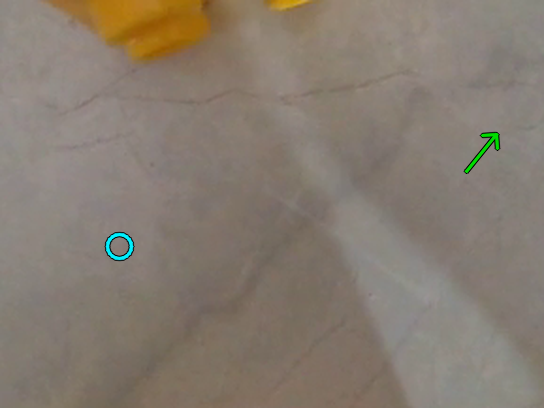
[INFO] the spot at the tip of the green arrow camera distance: 0.091 metres
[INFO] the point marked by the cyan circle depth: 0.090 metres
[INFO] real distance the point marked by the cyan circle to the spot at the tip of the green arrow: 0.047 metres
